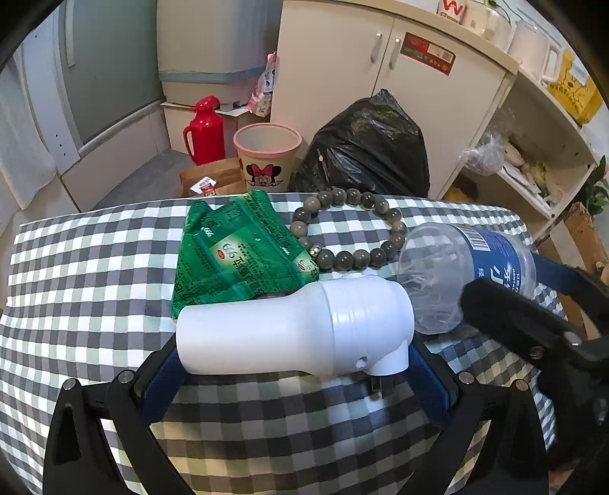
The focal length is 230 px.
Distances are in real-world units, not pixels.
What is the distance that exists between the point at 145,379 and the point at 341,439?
3.47 inches

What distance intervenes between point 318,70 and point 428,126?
0.378m

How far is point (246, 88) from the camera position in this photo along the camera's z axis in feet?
2.236

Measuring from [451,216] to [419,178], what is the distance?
470 millimetres

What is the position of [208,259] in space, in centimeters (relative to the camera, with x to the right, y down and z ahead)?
(-3.9, -0.1, 10.1)

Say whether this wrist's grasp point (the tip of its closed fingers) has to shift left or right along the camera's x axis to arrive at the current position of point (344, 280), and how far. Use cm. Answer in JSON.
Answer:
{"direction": "right", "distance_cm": 2.0}

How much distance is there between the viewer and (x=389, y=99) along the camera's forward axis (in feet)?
1.574

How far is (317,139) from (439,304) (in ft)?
2.139

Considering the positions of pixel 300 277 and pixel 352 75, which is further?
pixel 352 75

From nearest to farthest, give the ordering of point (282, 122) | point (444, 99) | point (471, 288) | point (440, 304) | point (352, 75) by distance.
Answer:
point (471, 288) < point (440, 304) < point (444, 99) < point (352, 75) < point (282, 122)

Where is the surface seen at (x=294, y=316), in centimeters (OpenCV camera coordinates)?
(-0.1, 2.1, 8.8)

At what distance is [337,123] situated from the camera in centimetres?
58.4

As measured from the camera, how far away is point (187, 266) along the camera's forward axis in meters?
0.100

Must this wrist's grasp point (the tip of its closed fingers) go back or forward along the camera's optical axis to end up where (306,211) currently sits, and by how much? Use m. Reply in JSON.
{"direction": "forward", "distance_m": 0.020}

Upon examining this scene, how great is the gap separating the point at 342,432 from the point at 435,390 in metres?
0.049

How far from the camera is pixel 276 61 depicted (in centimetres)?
56.6

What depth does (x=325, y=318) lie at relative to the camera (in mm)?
81

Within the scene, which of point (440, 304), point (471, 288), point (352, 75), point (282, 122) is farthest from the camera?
point (282, 122)

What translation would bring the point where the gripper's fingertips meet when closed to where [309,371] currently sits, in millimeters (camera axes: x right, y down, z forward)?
(6, 9, -43)

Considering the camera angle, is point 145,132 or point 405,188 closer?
point 405,188

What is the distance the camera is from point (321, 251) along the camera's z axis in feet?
0.451

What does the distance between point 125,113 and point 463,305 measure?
1.215 metres

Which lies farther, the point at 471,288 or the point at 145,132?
the point at 145,132

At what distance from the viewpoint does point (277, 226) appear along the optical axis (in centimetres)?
13.5

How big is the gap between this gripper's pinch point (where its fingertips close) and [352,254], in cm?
5.4

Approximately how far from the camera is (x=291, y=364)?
3.41 inches

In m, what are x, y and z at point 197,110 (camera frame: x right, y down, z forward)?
(-0.324, -0.497, 0.609)
